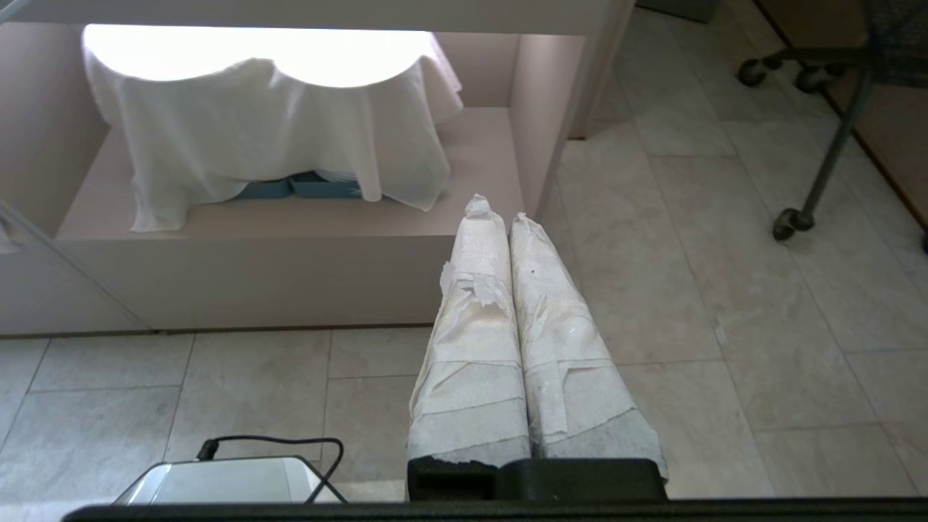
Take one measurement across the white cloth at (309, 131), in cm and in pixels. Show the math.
Physical size: about 48.7 cm
Endpoints: (119, 128), (436, 134)
Size in pixels = sqrt((436 - 119)^2 + (134 - 128)^2) = 317 px
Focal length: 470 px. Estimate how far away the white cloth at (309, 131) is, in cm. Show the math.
Depth = focal length * physical size / size in pixels = 470 * 48.7 / 317 = 72.2 cm
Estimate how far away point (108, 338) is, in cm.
112.2
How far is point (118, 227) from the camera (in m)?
0.817
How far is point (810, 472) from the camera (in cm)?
108.6
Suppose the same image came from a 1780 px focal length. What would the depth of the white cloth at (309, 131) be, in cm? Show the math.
Depth = focal length * physical size / size in pixels = 1780 * 48.7 / 317 = 273.5 cm
